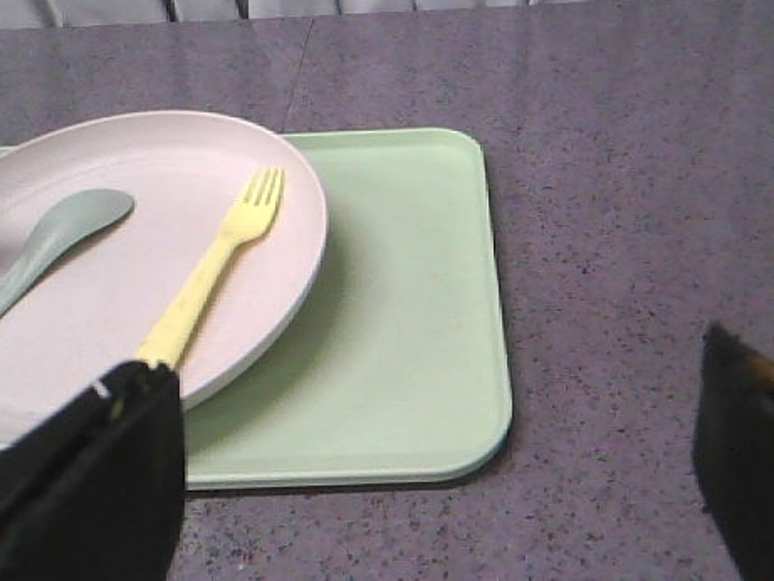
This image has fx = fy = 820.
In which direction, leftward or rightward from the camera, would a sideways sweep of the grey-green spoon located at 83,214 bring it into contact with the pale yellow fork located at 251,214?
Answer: rightward
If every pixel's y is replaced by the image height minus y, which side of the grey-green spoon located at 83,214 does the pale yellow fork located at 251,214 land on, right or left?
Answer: right
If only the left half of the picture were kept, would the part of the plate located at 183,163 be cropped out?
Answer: no
